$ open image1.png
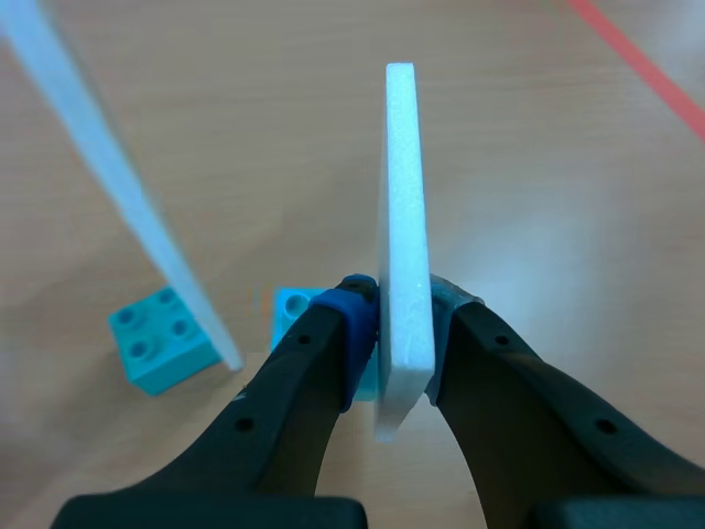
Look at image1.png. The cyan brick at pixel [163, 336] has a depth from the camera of 16 centimetres.
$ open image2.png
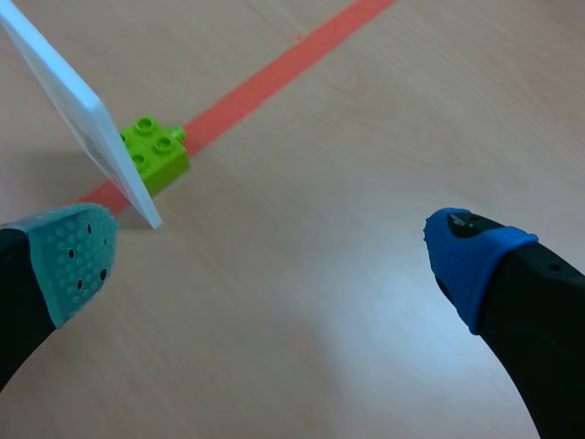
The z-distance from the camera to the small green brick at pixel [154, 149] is 21 centimetres.
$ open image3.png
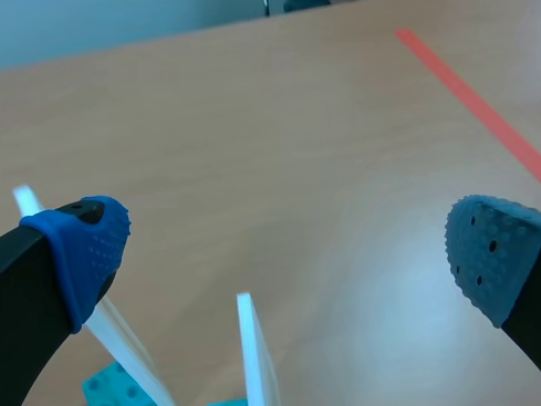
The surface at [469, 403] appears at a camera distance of 23 centimetres.
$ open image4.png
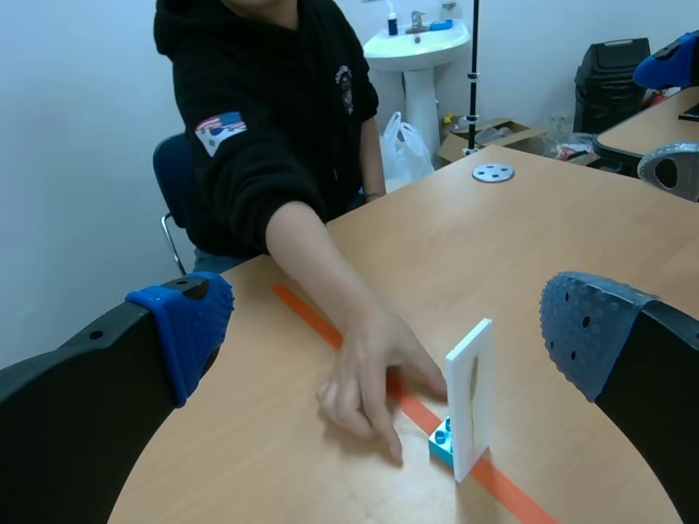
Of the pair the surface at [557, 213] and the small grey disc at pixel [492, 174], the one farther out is the small grey disc at pixel [492, 174].
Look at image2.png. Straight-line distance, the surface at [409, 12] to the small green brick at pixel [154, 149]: 21 centimetres.
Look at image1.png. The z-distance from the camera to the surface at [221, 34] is 32 centimetres.
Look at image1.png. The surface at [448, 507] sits 15 centimetres from the camera.
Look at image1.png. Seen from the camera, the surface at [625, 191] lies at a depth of 24 centimetres.
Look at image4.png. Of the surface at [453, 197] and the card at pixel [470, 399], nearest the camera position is the card at pixel [470, 399].
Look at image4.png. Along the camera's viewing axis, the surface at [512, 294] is 53 centimetres out.
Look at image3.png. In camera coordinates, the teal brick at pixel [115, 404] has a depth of 22 centimetres.
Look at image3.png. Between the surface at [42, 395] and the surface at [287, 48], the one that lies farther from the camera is the surface at [287, 48].
